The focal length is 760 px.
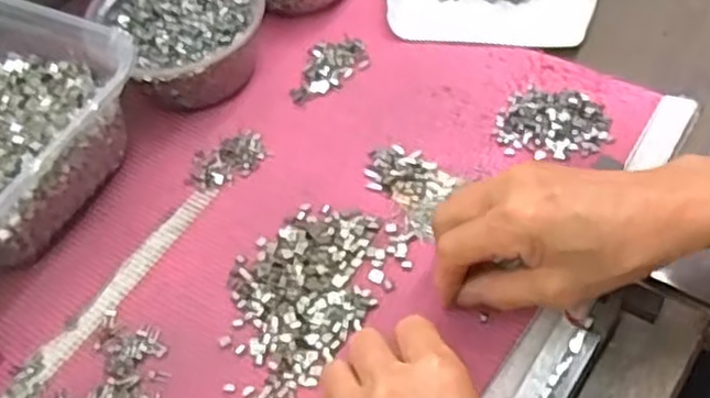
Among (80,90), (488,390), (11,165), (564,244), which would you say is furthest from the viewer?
(80,90)

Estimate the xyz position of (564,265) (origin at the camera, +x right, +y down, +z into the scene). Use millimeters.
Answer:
(97, 31, 347)

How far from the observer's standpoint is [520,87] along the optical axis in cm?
50.0

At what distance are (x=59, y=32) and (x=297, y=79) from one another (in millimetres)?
157

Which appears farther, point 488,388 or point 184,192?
point 184,192

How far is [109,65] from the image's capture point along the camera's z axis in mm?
489

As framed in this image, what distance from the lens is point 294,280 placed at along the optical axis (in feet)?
1.403

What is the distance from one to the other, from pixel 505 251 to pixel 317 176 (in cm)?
16.8

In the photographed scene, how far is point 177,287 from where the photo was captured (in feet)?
1.479

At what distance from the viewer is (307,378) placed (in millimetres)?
403

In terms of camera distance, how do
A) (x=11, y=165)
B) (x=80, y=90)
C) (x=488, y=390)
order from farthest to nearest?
(x=80, y=90), (x=11, y=165), (x=488, y=390)

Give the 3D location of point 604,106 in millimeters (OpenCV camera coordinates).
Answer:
(161, -60, 479)

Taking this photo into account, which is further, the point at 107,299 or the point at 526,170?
the point at 107,299

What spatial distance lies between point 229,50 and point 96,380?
0.217m

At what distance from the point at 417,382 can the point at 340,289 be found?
123 mm

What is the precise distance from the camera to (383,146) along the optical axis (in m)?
0.491

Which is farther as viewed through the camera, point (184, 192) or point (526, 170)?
point (184, 192)

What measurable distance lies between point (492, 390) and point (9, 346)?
27.1cm

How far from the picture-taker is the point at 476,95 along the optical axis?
0.506m

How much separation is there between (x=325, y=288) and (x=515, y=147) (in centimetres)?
15.1

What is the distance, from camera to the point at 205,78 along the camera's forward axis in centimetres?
50.9

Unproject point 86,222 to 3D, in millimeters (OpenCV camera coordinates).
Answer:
(-169, 15, 490)

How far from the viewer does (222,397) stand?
15.97 inches
